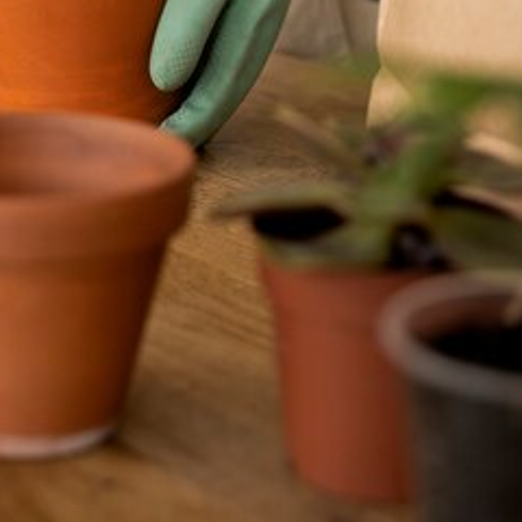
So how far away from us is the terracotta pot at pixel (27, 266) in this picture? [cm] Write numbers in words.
Eighty-nine centimetres.
